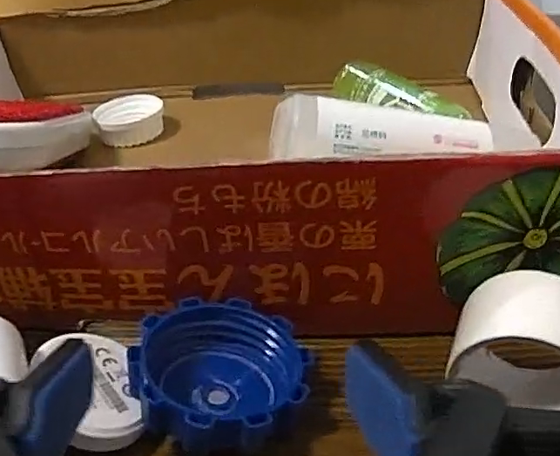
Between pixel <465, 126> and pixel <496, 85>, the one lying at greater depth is pixel <496, 85>.
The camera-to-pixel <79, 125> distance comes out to 12 in.
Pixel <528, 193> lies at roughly 7 in from the camera.
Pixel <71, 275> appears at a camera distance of 8 in.
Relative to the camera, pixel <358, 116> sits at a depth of 7 in.
